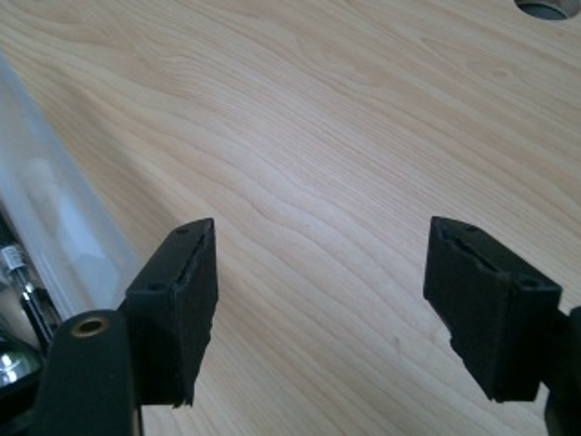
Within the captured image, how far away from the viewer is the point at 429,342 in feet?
0.619

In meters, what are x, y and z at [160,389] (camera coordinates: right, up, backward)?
(-0.024, -0.031, -0.071)

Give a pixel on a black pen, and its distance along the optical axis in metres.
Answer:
[13,264], 0.207 metres

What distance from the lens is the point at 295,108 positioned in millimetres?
267

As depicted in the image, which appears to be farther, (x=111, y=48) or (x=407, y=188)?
(x=111, y=48)

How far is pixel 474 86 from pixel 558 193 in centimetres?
9.2

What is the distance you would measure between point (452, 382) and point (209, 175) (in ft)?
0.563

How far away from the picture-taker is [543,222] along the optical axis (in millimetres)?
217

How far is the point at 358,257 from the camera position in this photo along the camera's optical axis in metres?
0.212

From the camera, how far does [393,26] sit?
12.00 inches

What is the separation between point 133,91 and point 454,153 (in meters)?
0.223

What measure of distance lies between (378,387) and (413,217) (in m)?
0.093

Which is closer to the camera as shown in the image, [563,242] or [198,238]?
[198,238]

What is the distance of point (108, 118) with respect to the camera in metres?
0.270

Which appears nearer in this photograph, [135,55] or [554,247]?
[554,247]

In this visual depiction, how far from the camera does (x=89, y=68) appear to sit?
0.297 meters

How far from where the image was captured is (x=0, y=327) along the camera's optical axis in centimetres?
18.8

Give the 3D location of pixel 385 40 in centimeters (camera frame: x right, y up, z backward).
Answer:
(7.2, 13.3, -29.6)
